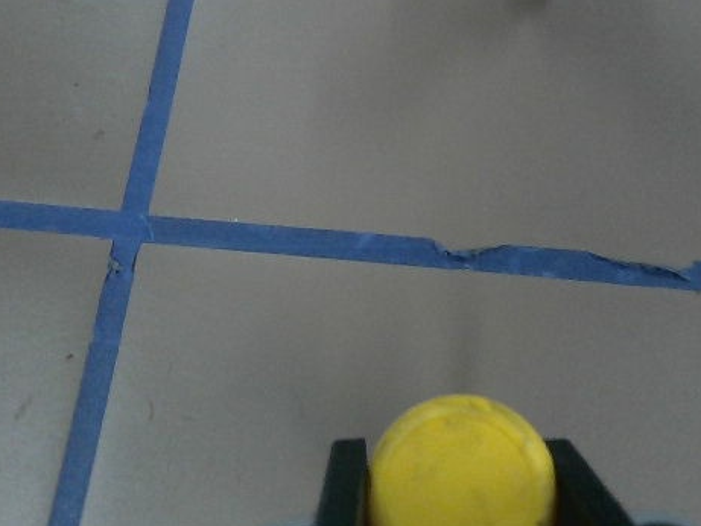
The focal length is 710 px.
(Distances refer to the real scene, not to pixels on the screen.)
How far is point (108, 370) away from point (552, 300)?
0.148 m

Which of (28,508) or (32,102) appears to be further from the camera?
(32,102)

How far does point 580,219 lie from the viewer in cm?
22.9

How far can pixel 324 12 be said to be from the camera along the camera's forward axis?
25.9cm

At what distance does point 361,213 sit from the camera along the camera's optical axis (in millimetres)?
240

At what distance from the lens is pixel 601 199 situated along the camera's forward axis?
0.754 ft

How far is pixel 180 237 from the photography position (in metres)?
0.248

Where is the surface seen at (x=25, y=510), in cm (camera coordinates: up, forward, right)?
(-7.8, 23.5, -10.3)

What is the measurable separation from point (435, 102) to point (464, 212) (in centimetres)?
4.1

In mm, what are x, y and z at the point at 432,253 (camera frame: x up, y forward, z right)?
(3, 234, 27)

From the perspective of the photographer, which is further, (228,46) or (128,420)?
(228,46)

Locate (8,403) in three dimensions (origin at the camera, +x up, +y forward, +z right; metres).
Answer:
(-0.046, 0.244, -0.113)

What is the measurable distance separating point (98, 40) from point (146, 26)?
19mm

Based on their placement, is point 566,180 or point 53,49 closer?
point 566,180

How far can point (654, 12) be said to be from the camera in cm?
24.0

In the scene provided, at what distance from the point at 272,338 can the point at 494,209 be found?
0.085 metres

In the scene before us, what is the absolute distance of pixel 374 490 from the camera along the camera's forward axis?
14.1 centimetres

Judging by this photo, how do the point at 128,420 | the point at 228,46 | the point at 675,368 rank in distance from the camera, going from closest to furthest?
the point at 675,368
the point at 128,420
the point at 228,46

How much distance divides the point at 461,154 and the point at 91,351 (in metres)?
0.141

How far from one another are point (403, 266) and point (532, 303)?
4.4cm

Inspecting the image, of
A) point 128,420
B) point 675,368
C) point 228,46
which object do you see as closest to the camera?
point 675,368

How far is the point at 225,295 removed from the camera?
24.1cm

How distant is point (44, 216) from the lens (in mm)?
256
